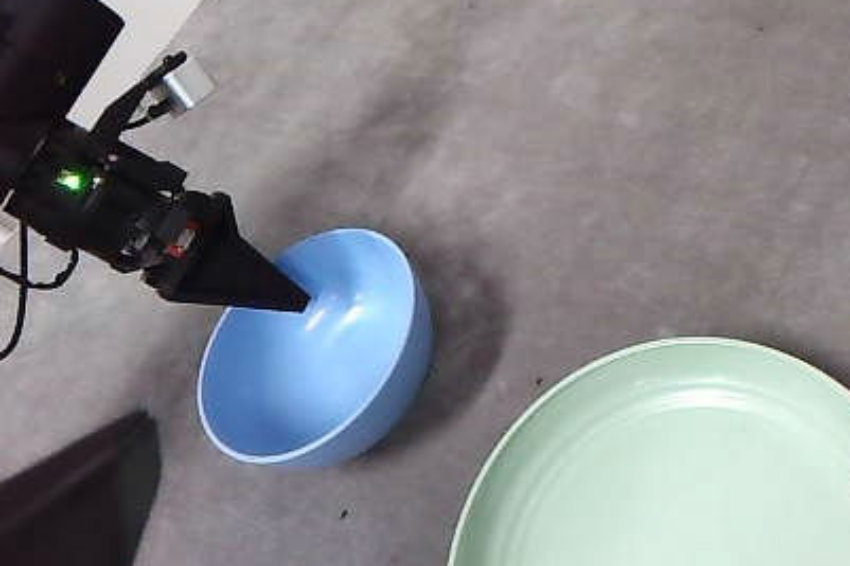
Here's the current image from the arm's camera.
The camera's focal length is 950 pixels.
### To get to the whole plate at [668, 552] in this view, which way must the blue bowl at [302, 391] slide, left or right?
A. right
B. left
A

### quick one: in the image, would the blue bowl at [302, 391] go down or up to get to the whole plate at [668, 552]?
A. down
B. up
A

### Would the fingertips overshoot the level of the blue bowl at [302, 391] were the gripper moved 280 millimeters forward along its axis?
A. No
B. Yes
A

